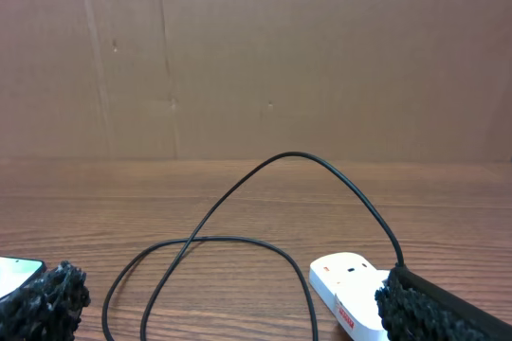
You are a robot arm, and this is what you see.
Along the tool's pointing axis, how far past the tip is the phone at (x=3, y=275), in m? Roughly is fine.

0.19 metres

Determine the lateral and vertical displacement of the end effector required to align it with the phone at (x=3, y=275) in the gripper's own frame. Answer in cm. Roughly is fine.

Left: 27 centimetres, down: 18 centimetres

